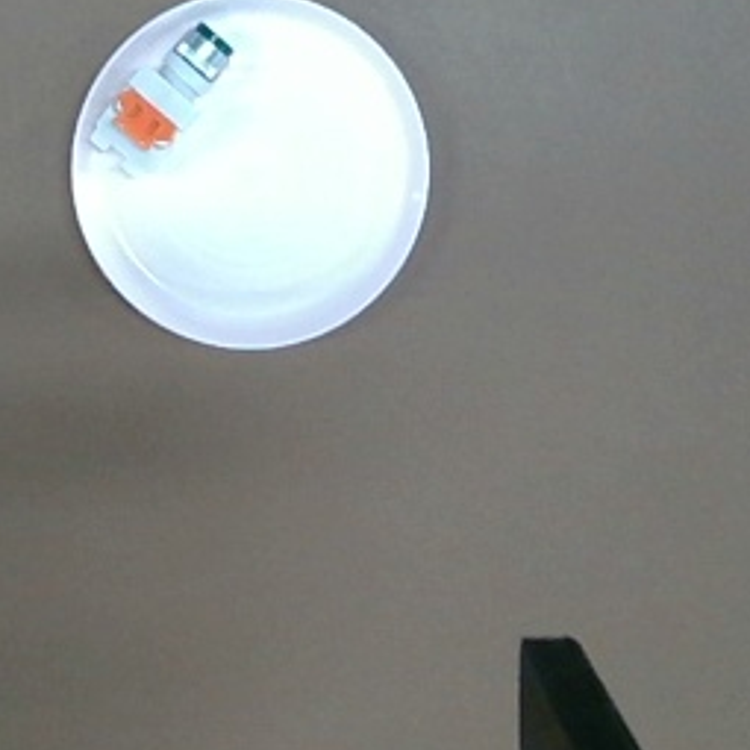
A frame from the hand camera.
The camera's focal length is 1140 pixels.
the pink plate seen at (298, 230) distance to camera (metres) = 0.602
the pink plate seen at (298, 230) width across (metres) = 0.185
